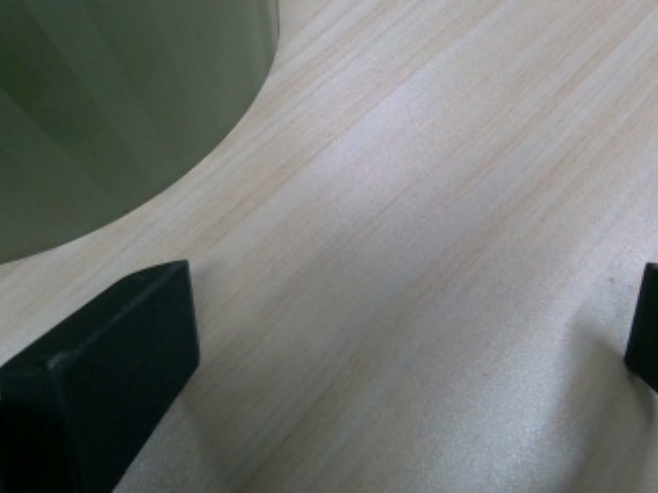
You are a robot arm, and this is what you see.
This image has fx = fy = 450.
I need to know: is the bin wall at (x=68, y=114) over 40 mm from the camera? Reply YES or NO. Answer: YES
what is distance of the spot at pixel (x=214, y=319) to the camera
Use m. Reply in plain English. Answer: The spot at pixel (x=214, y=319) sits 0.104 m from the camera.
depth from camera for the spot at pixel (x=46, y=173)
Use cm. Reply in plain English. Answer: The camera is separated from the spot at pixel (x=46, y=173) by 9.6 cm.
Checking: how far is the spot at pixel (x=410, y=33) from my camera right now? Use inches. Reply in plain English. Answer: Measured from the camera, the spot at pixel (x=410, y=33) is 5.6 in away.
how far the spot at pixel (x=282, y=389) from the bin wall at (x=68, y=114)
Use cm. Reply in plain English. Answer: Straight-line distance, the spot at pixel (x=282, y=389) to the bin wall at (x=68, y=114): 6.8 cm.
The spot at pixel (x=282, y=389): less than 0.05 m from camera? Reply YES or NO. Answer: NO
